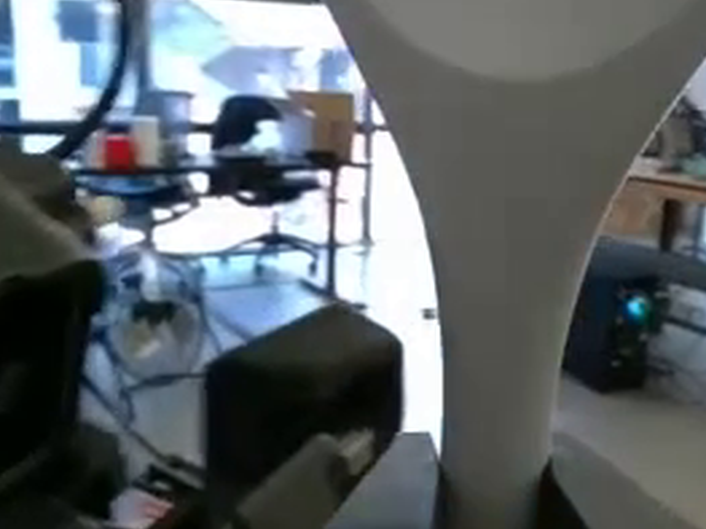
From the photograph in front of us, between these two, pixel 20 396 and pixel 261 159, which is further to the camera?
pixel 261 159

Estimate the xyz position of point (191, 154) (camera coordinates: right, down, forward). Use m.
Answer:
(-0.769, -0.524, 4.335)

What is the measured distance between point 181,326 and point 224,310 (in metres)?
0.619

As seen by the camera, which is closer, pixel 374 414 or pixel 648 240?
pixel 374 414

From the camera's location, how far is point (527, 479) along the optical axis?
9.2 centimetres

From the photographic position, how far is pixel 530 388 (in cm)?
9.1

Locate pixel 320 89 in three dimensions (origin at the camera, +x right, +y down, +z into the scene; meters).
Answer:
(-0.171, -0.977, 5.043)

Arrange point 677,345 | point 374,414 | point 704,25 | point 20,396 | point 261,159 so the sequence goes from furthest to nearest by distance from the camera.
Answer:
point 261,159, point 677,345, point 374,414, point 20,396, point 704,25

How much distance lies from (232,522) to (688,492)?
2.807m

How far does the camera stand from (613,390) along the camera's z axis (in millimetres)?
3549

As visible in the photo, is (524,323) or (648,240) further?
(648,240)

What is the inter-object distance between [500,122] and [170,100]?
466.3cm

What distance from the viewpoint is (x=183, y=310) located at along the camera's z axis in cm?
383.3

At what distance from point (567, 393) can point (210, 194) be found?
1.960 metres

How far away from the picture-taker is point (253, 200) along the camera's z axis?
14.836 feet

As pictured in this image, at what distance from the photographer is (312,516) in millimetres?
152

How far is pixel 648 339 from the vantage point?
11.748 feet

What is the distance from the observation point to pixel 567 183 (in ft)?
0.290

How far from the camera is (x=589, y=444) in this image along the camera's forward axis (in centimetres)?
303.0

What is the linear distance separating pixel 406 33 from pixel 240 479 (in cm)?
10.8

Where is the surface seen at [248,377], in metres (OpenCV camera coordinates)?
(-0.020, 0.022, 0.167)

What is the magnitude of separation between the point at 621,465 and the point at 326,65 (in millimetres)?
3089

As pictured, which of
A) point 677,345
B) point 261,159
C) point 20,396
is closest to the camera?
point 20,396
